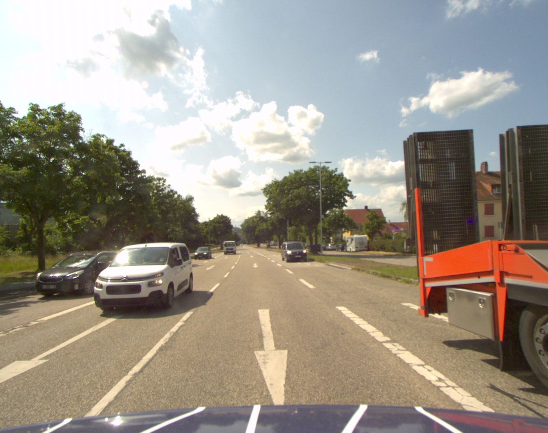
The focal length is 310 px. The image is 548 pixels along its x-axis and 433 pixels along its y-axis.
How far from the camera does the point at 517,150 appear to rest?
5028 millimetres

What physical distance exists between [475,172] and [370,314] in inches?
147

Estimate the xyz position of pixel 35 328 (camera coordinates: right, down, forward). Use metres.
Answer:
(-5.32, 2.49, 6.52)

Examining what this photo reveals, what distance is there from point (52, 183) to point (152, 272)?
1433 centimetres

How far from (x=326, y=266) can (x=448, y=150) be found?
17.0 meters

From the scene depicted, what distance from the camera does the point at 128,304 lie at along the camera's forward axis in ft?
22.9

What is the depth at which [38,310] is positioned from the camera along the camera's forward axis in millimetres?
8924

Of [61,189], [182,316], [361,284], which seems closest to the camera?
[182,316]

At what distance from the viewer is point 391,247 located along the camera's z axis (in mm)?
42891

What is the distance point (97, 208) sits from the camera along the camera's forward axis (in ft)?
91.8

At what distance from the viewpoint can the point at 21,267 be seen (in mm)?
21671

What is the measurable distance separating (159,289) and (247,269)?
14413mm

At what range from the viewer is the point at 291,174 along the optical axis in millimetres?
43401

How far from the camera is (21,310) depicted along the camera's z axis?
8956 millimetres

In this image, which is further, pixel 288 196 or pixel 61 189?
pixel 288 196

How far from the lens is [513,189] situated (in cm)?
506

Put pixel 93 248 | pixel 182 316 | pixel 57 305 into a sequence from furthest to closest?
1. pixel 93 248
2. pixel 57 305
3. pixel 182 316

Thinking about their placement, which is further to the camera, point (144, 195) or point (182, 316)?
point (144, 195)

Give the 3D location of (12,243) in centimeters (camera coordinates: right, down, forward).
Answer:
(-3727, 384, 4273)

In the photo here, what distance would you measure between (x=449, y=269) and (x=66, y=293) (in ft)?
37.1

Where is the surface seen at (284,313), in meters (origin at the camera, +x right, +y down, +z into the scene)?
(0.23, 2.35, 7.46)

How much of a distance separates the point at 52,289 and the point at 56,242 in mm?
40523

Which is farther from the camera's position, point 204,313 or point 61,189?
point 61,189
